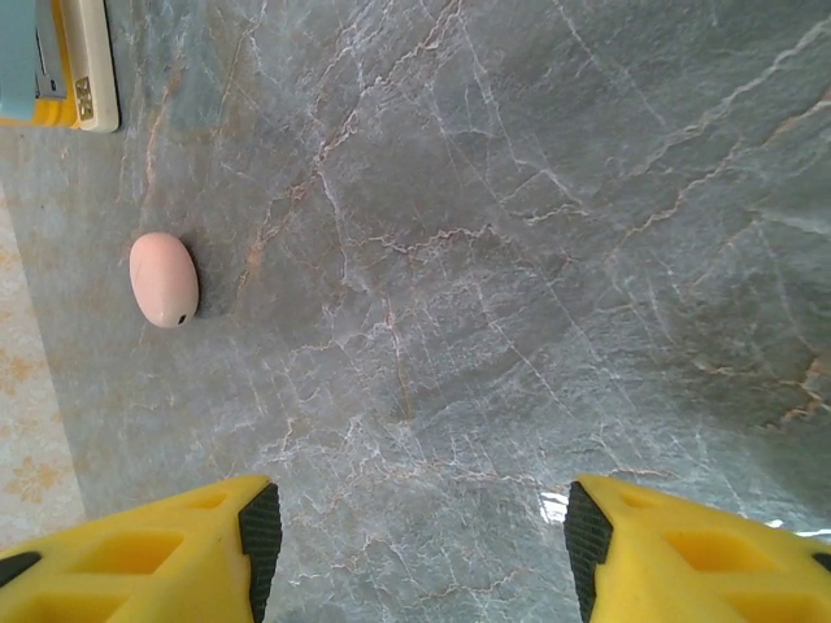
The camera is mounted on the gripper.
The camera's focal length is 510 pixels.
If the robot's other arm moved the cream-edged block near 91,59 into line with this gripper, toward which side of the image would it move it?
Right
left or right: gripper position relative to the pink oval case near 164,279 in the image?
Right
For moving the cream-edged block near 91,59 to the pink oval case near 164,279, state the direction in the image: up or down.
Down
